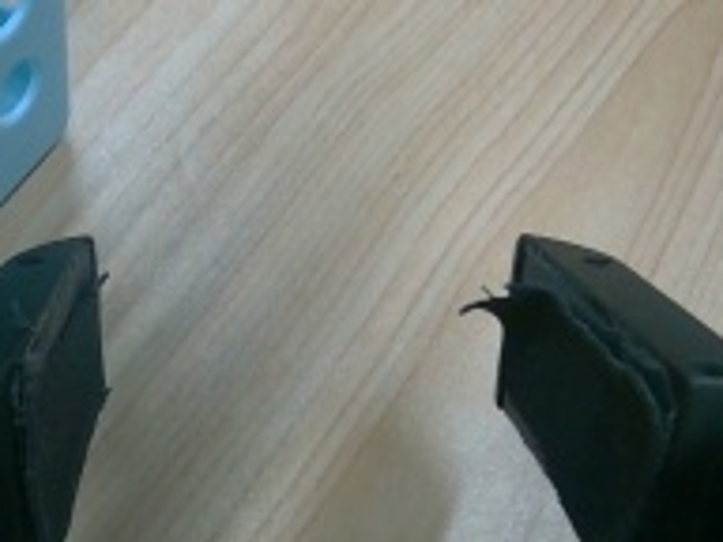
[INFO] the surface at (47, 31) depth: 103 millimetres
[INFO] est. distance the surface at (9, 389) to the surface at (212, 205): 65 millimetres
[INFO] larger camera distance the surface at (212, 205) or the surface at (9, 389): the surface at (212, 205)
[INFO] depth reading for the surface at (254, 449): 110 millimetres
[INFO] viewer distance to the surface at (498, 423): 121 millimetres
